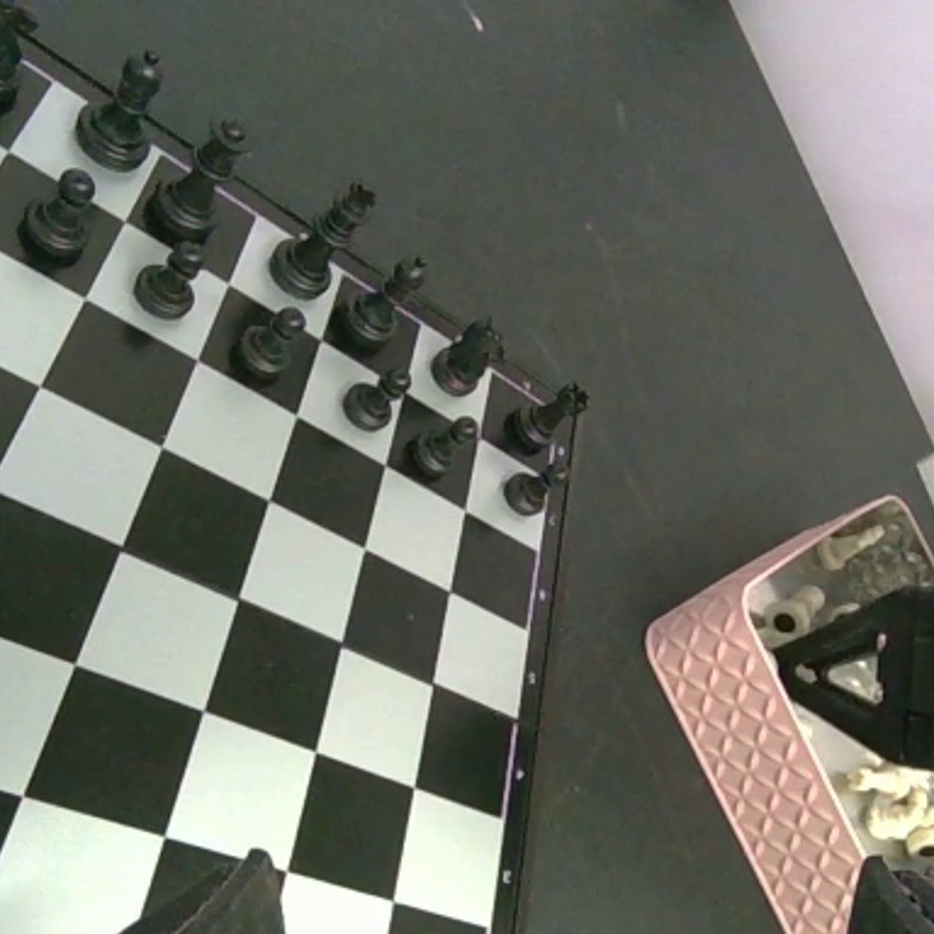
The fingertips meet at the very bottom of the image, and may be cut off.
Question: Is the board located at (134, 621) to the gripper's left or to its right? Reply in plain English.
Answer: Horizontally, the board located at (134, 621) is offset from the gripper to the left.

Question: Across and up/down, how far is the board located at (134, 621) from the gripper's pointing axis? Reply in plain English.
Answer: In the end effector's frame, pointing the fingers straight at the board located at (134, 621) calls for a shift of 4.2 in left and 1.4 in down.

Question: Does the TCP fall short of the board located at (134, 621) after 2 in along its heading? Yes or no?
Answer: yes

